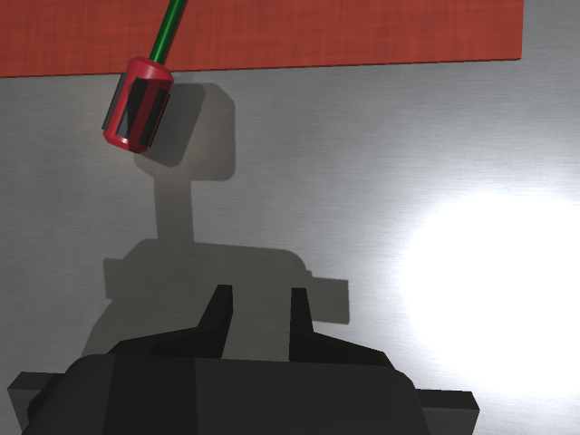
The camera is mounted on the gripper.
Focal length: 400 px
pixel <536, 391> ↔ the screwdriver at <142, 92> distance:
217 millimetres
the screwdriver at <142, 92> camera distance:
184 millimetres
true distance pixel <135, 333> to pixel <288, 216>:
102 millimetres
closest between pixel <341, 143> and pixel <1, 87>:
Pixel <341, 143>
pixel <135, 333> depth from viewpoint:
208 millimetres
pixel <488, 156> depth estimate:
174 millimetres
pixel <329, 266> distance from viewpoint:
188 millimetres
